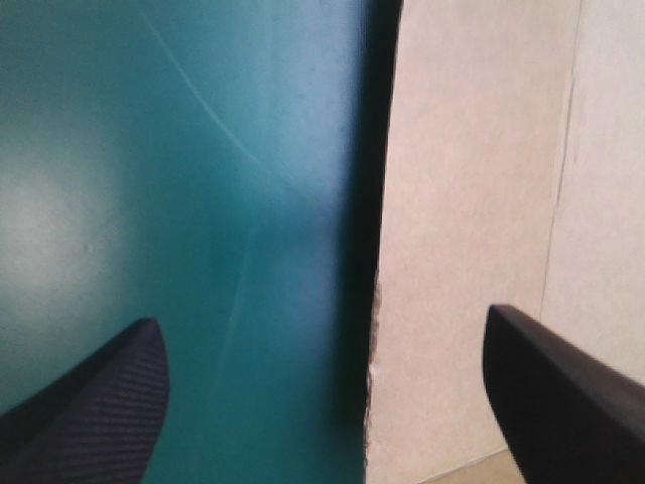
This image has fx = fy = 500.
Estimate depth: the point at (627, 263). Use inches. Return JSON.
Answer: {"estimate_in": 10.1}
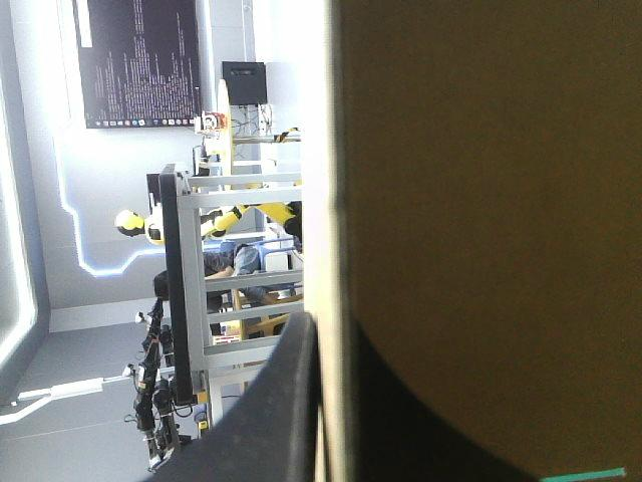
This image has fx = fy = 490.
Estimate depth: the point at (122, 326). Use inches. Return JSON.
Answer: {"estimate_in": 230.9}
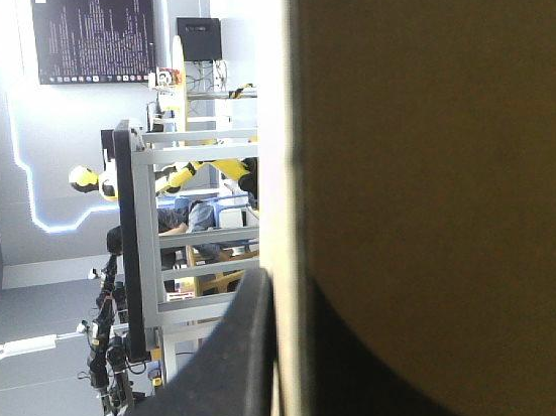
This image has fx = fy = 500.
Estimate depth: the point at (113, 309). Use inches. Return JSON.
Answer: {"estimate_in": 87.6}
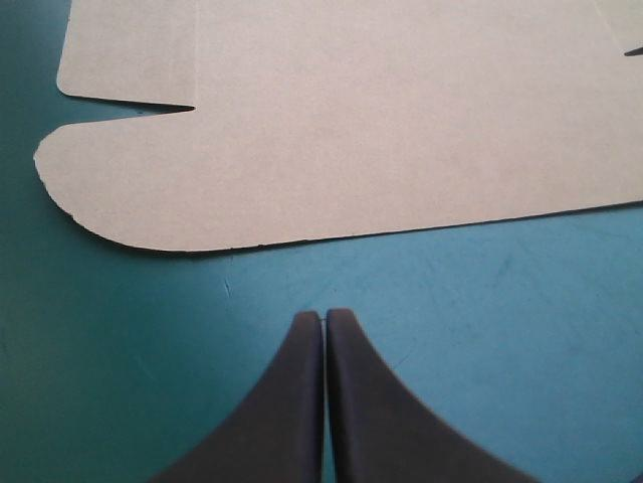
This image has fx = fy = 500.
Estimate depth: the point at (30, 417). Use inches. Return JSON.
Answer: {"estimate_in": 8.5}
